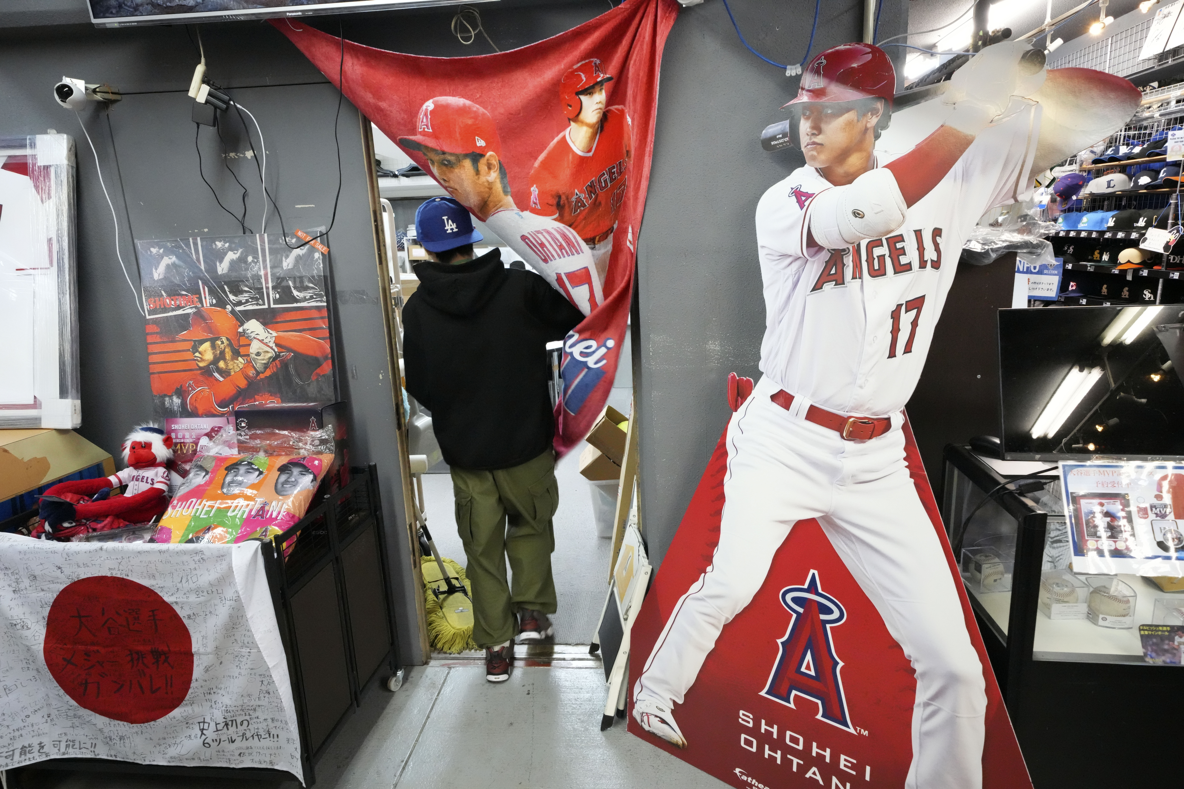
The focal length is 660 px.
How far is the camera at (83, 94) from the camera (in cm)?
199.8
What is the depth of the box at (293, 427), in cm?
212.3
